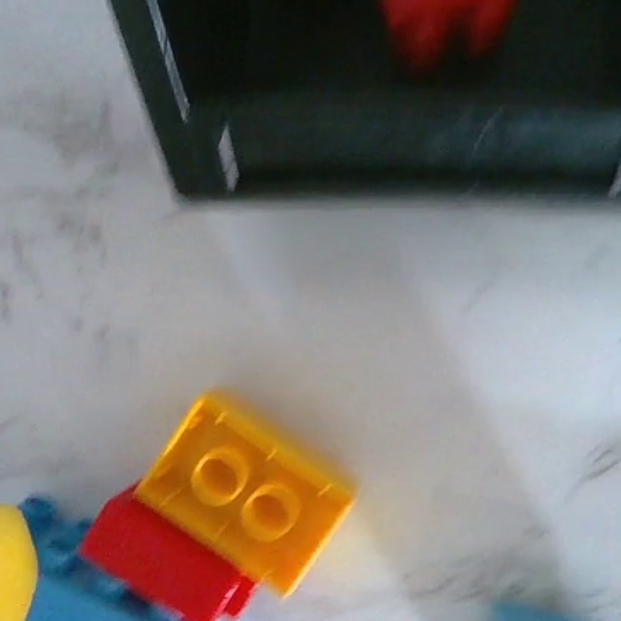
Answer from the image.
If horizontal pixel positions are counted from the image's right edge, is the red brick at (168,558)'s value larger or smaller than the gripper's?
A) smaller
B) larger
B
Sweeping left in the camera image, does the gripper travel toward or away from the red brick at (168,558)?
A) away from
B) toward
B
